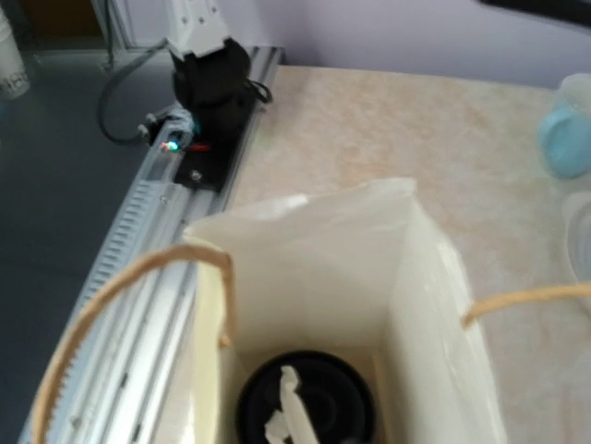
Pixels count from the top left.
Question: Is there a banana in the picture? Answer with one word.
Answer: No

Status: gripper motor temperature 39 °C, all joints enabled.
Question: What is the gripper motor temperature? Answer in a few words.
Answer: 39 °C

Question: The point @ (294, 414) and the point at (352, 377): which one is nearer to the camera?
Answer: the point @ (294, 414)

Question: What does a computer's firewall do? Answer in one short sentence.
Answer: It filters network traffic to block unwanted connections.

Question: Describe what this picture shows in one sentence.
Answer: An open white bag with tan handles stands on a beige surface beside a metal rail, with a round black object and something whitish inside it.

